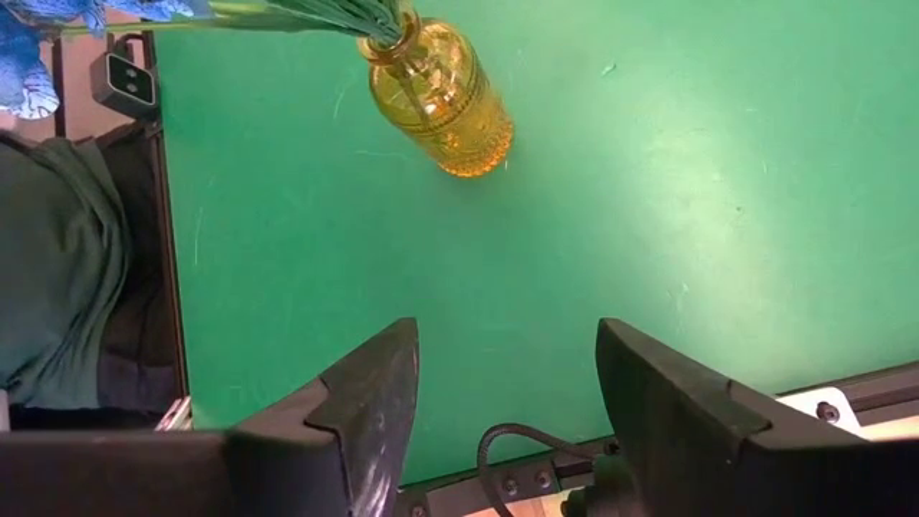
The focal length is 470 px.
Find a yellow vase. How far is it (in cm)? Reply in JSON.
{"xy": [435, 95], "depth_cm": 22.5}
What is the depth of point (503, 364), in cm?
31.6
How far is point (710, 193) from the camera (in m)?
0.290
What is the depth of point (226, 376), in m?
0.407
